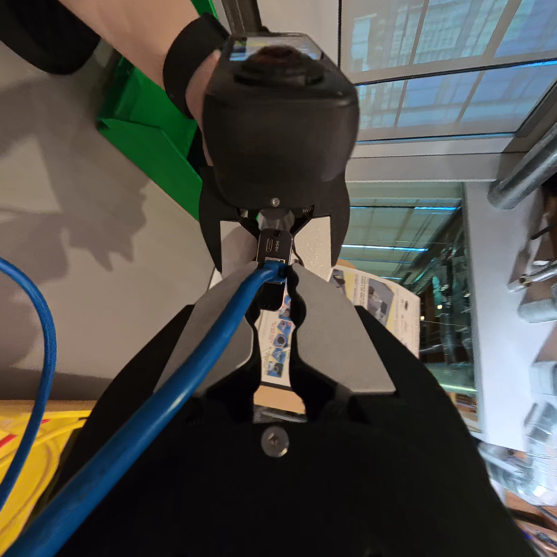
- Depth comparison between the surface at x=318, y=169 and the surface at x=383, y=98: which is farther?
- the surface at x=383, y=98
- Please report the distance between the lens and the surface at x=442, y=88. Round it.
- approx. 248 centimetres
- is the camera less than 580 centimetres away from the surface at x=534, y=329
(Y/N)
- Y
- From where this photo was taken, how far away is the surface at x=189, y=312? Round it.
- approx. 9 centimetres
